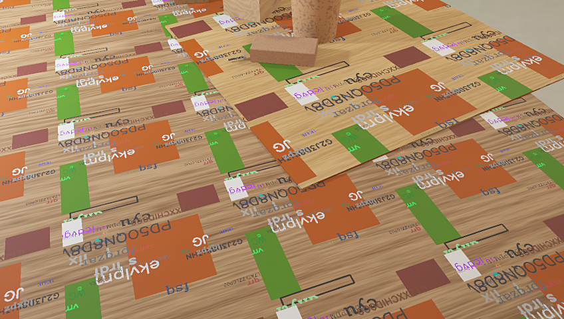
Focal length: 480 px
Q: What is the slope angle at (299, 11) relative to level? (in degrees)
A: 86
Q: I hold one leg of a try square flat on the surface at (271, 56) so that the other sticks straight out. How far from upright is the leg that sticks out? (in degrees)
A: 90
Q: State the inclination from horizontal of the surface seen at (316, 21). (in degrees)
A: 86
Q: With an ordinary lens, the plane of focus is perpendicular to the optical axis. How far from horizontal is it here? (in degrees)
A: 47
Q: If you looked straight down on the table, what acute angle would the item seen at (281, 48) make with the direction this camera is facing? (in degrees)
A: 80
